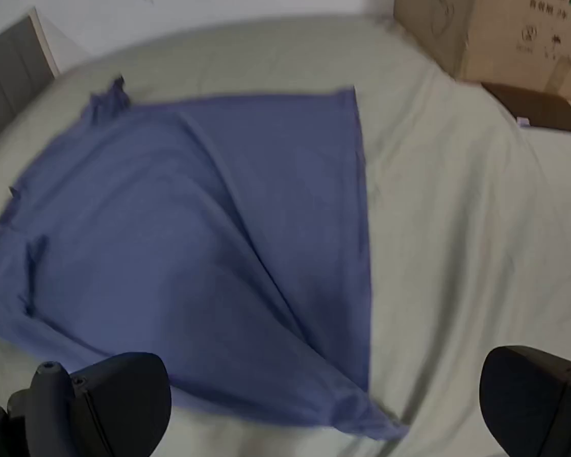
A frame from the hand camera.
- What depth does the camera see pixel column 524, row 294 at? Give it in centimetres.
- 21.6cm
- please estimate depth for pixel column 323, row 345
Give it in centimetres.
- 22.7cm
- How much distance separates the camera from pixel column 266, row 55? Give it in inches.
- 23.6in
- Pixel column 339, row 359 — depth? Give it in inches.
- 8.6in
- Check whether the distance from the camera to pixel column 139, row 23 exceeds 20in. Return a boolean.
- true
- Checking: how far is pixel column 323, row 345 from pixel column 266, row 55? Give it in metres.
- 0.626m
